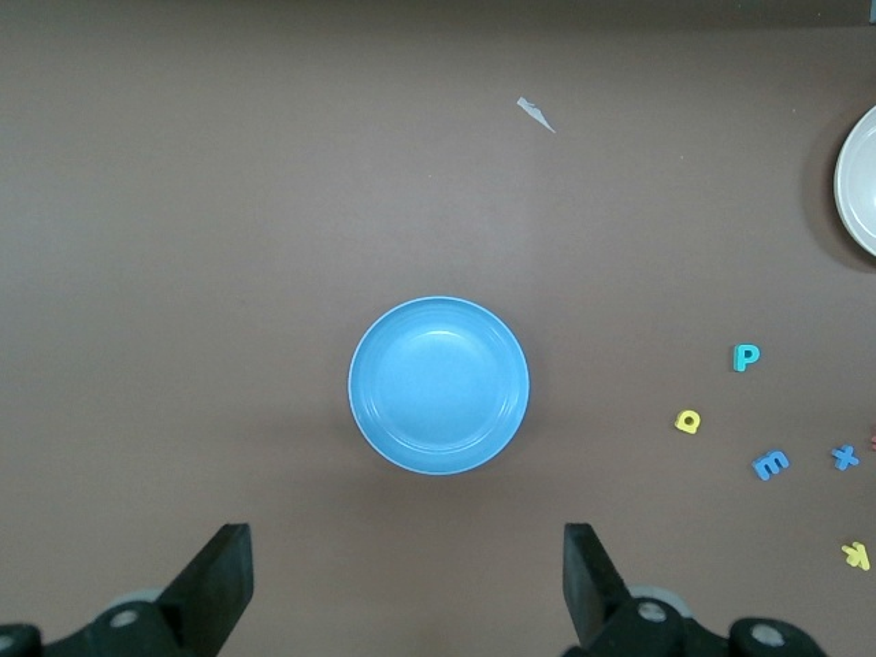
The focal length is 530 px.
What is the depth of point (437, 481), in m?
0.61
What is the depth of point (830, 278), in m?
0.61
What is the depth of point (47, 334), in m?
0.59
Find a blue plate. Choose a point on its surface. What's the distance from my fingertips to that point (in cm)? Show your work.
Where the fingertips would meet: at (409, 535), depth ≈ 16.4 cm
Blue plate: at (440, 375), depth ≈ 59.7 cm
Ahead = object depth - fingertip depth = 59.7 - 16.4 = 43.3 cm
Right of the fingertips ≈ 0.8 cm
Down from the fingertips ≈ -1.6 cm
Total distance = √(ahead² + right² + down²) = √(43.3² + 0.8² + (-1.6)²) = 43.3 cm
